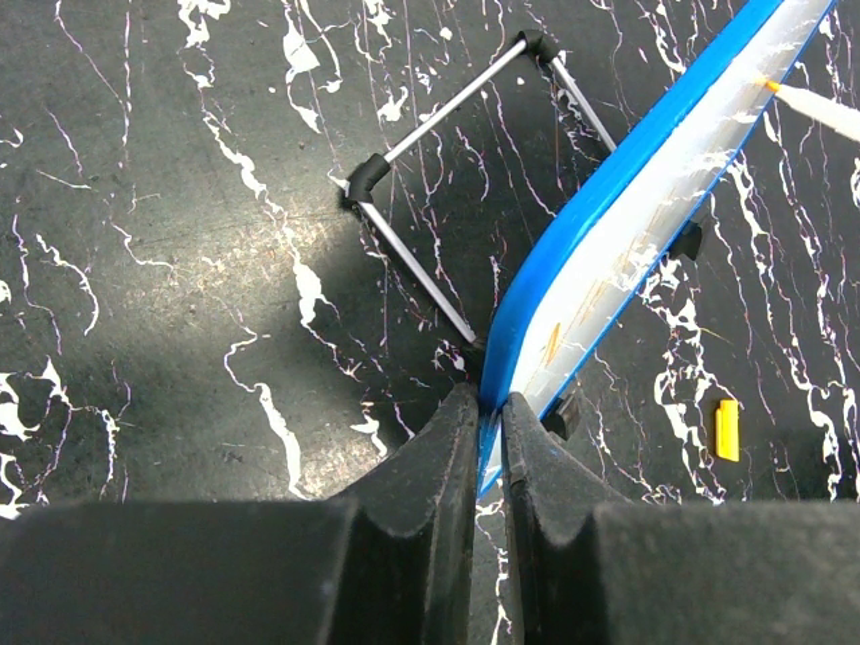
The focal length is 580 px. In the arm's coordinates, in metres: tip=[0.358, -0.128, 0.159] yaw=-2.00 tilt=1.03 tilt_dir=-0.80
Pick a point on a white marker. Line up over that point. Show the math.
White marker: pixel (845, 120)
Going straight down, the gripper lands at: (334, 378)
Gap right in the image ≈ 0.165 m
Gap up in the image ≈ 0.108 m
Image right, in the arm's axes = (cos(yaw), sin(yaw)) = (cos(-2.00), sin(-2.00)) = (-0.416, -0.909)
Image up, in the arm's axes = (-sin(yaw), cos(yaw)) = (0.909, -0.416)
Move = gap right × image right + gap up × image up = 0.165 × (-0.416, -0.909) + 0.108 × (0.909, -0.416) = (0.030, -0.195) m
Goal = tip + move = (0.358, -0.128) + (0.030, -0.195) = (0.388, -0.323) m
Length of the move = √(0.030² + (-0.195)²) = 0.197 m
Lined up already (within 0.02 m)? 0.197 ≥ 0.02, so no
